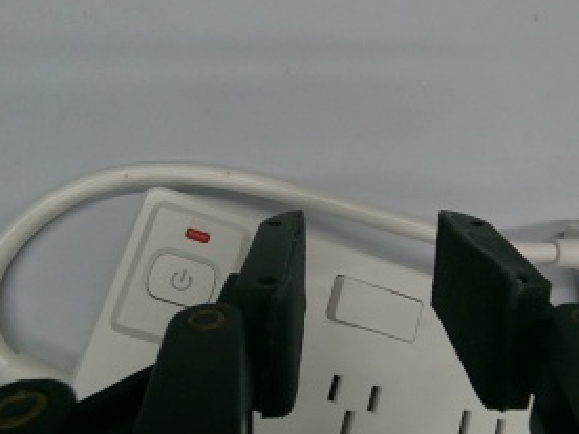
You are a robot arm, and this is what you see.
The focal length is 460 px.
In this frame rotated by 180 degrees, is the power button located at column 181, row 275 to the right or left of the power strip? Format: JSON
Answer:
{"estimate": "right"}
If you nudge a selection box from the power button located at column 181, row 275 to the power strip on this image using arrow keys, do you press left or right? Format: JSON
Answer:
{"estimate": "right"}
